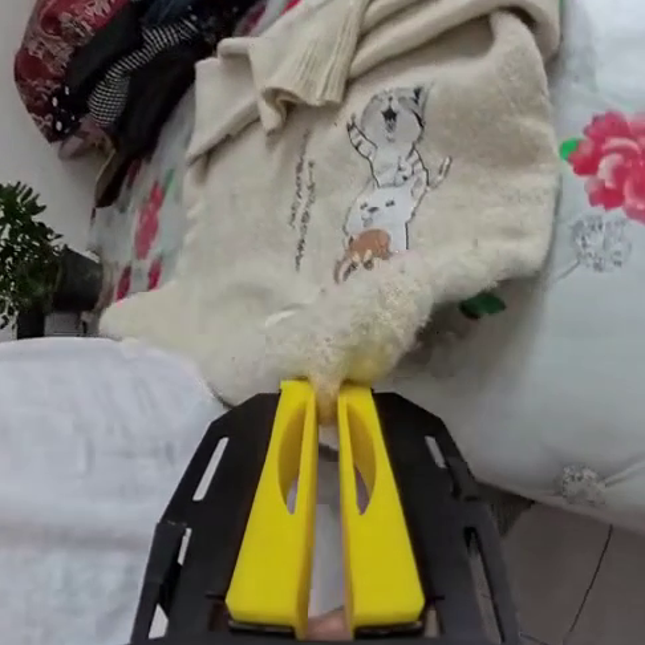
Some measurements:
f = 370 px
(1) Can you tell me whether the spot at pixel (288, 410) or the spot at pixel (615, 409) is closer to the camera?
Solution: The spot at pixel (288, 410) and the spot at pixel (615, 409) differ in depth, and the closer of them is the spot at pixel (288, 410).
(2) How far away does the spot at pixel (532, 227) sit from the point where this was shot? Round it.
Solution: The spot at pixel (532, 227) sits 17 centimeters from the camera.
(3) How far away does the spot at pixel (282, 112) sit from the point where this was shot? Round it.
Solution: From where the picture was taken, the spot at pixel (282, 112) is about 36 centimeters away.
